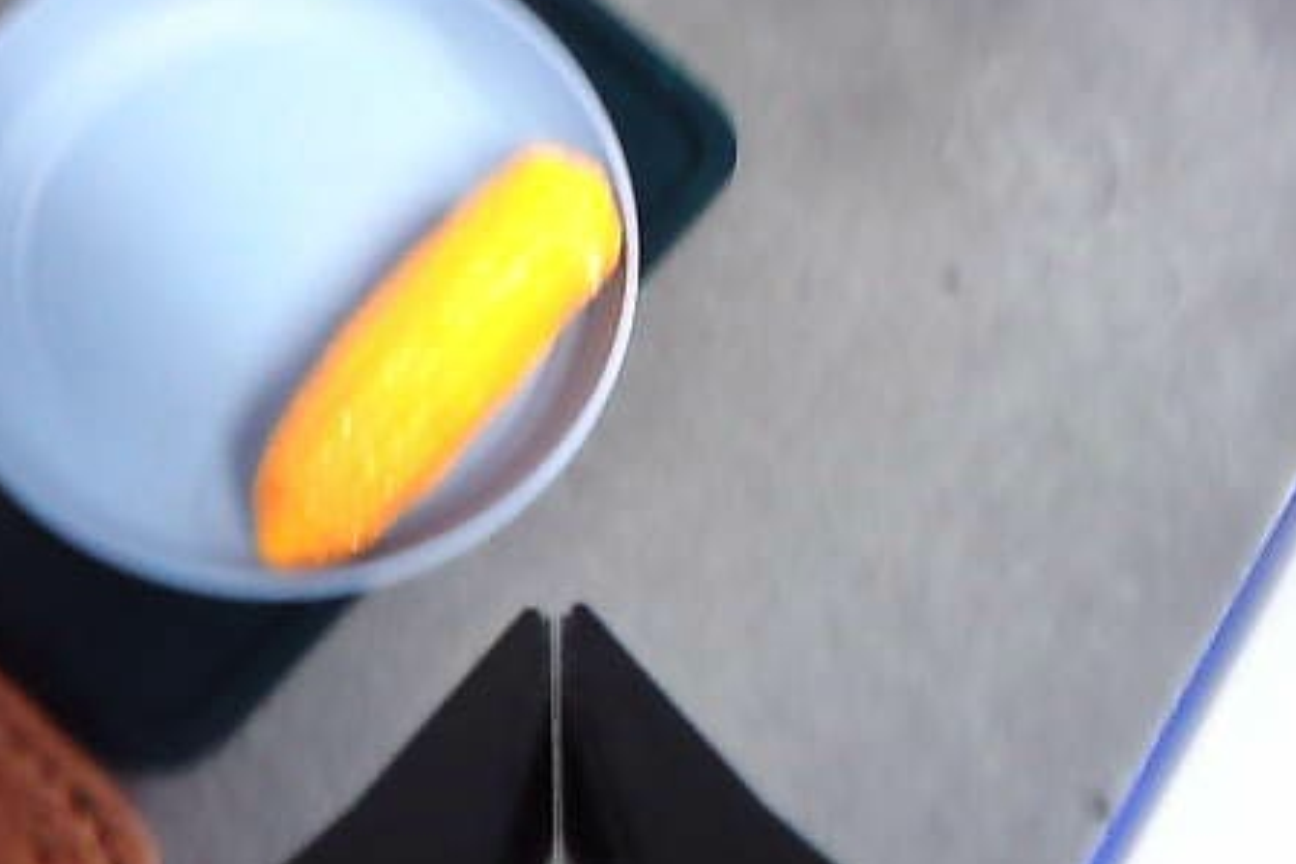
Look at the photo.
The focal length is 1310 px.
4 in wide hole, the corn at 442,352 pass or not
Yes
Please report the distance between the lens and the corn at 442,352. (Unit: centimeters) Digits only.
35.2
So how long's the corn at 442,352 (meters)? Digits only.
0.143
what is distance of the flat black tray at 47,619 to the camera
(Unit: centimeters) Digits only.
35.3
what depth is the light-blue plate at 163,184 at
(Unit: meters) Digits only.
0.404
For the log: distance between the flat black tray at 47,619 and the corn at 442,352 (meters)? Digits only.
0.127
